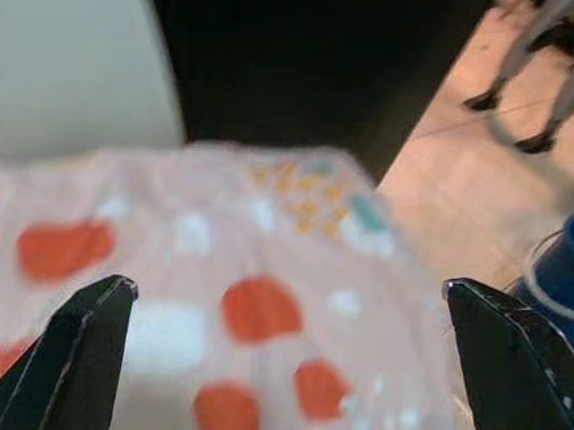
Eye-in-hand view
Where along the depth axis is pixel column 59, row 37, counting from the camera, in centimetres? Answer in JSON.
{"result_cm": 39}
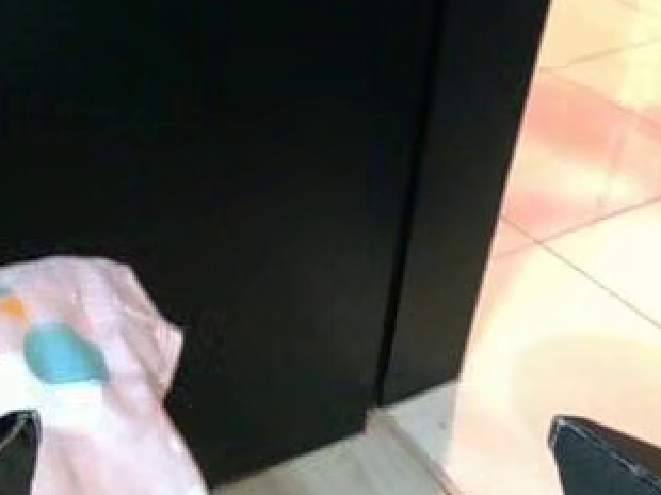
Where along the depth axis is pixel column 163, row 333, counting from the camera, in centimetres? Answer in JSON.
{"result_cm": 53}
